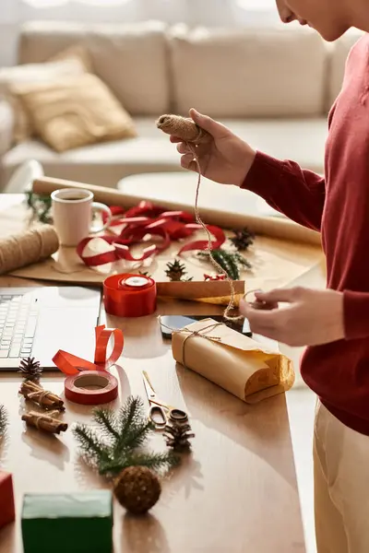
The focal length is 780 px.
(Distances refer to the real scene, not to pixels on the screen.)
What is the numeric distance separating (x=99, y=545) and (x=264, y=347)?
0.42 meters

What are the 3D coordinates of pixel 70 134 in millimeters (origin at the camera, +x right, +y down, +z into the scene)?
(-531, -664, 3643)

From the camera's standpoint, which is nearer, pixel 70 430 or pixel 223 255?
pixel 70 430

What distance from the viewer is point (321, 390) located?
0.98 meters

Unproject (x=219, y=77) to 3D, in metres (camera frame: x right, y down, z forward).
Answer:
(0.18, -1.04, 4.10)

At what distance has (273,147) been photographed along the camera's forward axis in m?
3.69

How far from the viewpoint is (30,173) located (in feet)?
7.41

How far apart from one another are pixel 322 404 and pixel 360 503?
0.44 ft

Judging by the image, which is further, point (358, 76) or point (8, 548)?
point (358, 76)

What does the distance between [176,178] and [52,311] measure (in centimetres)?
159

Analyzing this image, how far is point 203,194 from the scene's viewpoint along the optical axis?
2.38 meters

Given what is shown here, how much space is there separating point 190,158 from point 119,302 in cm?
27

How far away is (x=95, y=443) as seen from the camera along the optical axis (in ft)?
2.98

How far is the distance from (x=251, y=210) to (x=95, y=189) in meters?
0.60

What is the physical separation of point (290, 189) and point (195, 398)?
36 centimetres

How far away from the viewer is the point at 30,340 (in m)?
1.18

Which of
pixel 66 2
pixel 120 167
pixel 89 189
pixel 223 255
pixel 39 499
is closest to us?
pixel 39 499

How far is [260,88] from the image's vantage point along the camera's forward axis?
412 cm

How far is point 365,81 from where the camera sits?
95 cm

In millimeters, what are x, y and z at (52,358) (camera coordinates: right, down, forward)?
(-189, 116, 1115)

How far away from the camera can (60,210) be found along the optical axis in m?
1.55

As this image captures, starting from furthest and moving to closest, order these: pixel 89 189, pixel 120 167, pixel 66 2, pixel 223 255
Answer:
pixel 66 2, pixel 120 167, pixel 89 189, pixel 223 255

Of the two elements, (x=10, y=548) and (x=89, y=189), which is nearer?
(x=10, y=548)
